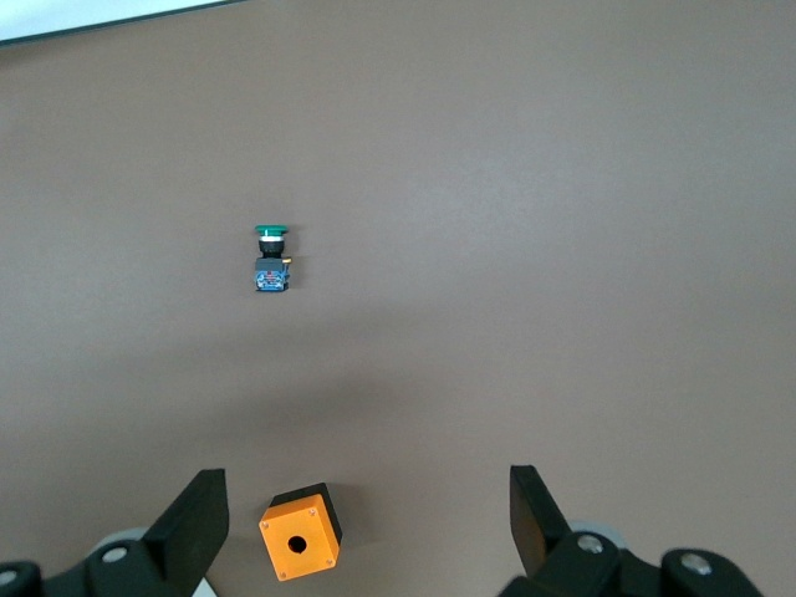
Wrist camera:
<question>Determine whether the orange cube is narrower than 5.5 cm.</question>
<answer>nope</answer>
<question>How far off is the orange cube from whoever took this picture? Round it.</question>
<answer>57 cm</answer>
